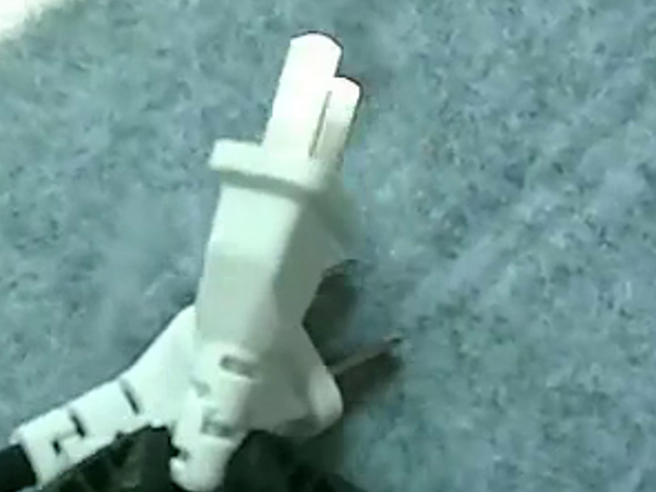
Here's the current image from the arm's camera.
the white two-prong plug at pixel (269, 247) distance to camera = 5 inches
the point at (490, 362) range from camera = 6 inches
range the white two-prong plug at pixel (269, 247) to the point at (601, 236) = 3 inches
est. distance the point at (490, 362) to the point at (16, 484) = 3 inches
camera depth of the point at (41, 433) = 5 inches
